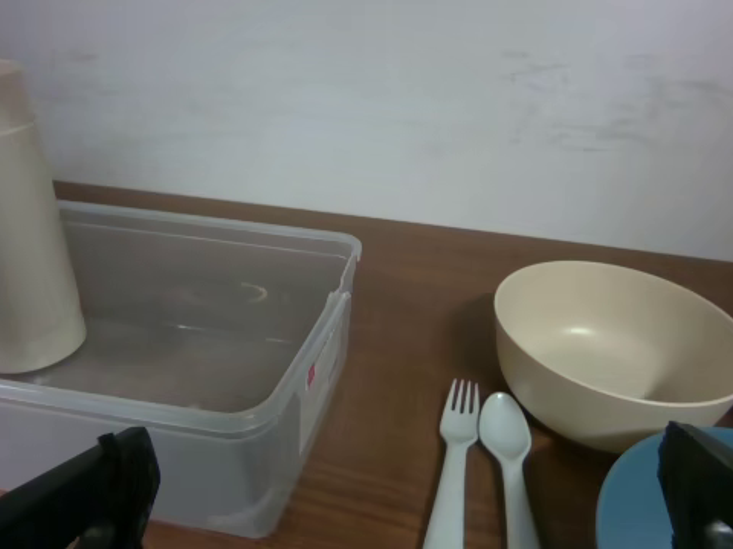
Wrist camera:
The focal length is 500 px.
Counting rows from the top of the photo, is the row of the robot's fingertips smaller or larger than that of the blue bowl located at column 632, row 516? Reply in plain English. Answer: The row number is smaller for the robot's fingertips.
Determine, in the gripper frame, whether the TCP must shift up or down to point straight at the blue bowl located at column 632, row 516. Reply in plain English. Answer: To aim directly at the blue bowl located at column 632, row 516, the end effector must shift, in its own frame, down.
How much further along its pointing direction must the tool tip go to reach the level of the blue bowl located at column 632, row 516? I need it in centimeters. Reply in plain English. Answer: In the gripper's forward direction, the gap from the tips to the blue bowl located at column 632, row 516 measures 8.9 centimeters.
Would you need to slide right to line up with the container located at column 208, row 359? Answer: Nope
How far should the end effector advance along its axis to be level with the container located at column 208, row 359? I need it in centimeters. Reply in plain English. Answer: Along the tool axis, the container located at column 208, row 359 sits beyond the tool tip by 24.7 centimeters.
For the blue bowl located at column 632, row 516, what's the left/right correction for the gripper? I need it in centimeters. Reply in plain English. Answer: The left/right displacement of the blue bowl located at column 632, row 516 relative to the tool tip is 10.9 centimeters right.
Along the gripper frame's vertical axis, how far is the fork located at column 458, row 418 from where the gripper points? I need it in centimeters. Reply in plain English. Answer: The gripper's vertical error to the fork located at column 458, row 418, expressed in its own frame, is 15.4 centimeters down.
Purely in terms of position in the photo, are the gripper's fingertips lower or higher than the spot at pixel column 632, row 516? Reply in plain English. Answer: The gripper's fingertips are higher in the photo.
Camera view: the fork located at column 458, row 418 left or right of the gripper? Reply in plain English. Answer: To center on the fork located at column 458, row 418, the arm must translate right.
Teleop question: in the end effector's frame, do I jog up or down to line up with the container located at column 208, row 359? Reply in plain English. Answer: To aim directly at the container located at column 208, row 359, the end effector must shift, in its own frame, down.
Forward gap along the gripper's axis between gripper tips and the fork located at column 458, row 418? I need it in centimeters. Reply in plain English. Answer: Along the tool axis, the fork located at column 458, row 418 sits beyond the tool tip by 18.8 centimeters.
